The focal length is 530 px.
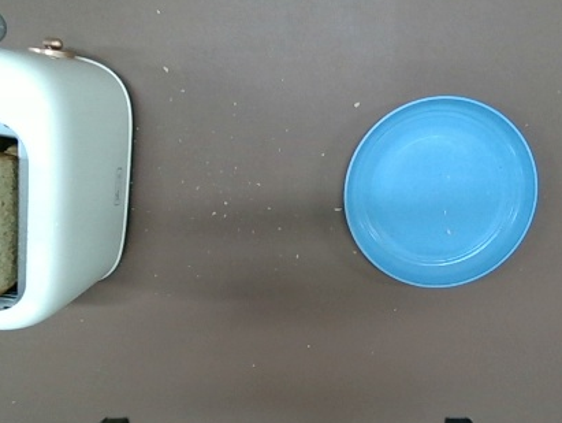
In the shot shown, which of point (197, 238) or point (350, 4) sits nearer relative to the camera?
point (350, 4)

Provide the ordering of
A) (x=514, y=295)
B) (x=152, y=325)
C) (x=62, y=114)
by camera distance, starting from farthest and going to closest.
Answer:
(x=152, y=325) → (x=514, y=295) → (x=62, y=114)

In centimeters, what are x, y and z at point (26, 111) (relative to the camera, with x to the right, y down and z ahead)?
(-18.6, -7.3, 40.6)

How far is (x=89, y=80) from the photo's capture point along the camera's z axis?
481 mm

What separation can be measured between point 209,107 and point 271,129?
2.62 inches

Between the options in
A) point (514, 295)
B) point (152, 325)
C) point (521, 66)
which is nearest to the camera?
point (521, 66)

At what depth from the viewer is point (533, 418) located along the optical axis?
0.602 metres

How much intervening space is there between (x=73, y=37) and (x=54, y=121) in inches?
7.06

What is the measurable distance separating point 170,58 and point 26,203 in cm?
21.1

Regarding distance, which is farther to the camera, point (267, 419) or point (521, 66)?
point (267, 419)

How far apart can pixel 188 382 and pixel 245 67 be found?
362 millimetres

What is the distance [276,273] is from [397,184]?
0.536 feet

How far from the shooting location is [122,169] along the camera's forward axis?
21.34 inches

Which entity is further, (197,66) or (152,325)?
(152,325)

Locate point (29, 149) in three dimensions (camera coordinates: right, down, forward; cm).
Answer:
(-18.7, -4.6, 41.2)

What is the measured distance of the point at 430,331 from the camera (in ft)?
1.933

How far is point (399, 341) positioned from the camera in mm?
594

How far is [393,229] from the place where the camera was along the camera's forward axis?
1.836 feet

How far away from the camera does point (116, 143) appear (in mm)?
518

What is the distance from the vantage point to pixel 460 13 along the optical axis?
20.39 inches

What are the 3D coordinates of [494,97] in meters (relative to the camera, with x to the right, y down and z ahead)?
(0.220, -0.117, 0.532)

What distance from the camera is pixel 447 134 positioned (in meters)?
0.535

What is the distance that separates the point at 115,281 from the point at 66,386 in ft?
0.489
